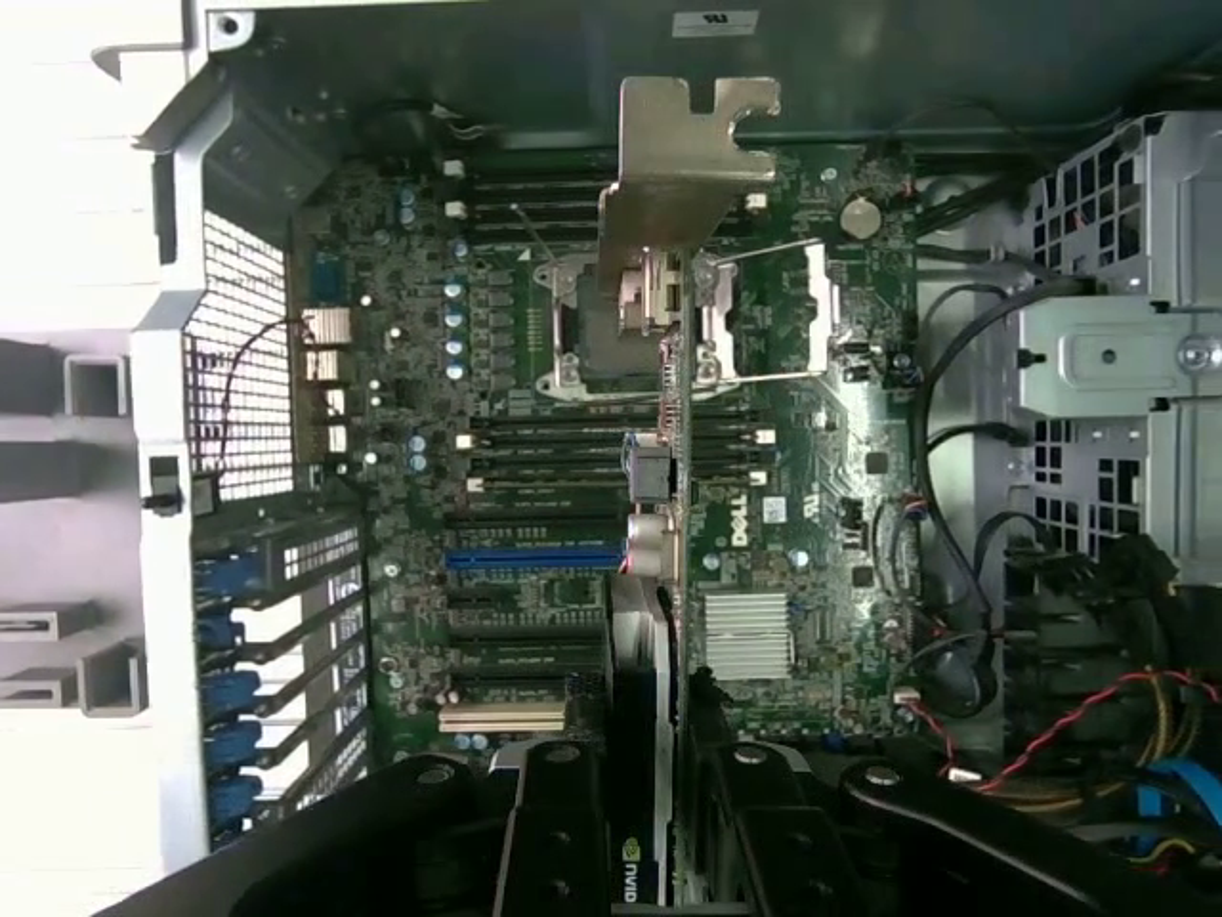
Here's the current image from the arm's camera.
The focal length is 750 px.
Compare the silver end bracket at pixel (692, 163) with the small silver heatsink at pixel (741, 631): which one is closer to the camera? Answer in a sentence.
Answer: That would be the silver end bracket.
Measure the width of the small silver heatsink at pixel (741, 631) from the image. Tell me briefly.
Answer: Probably around 0.043 m.
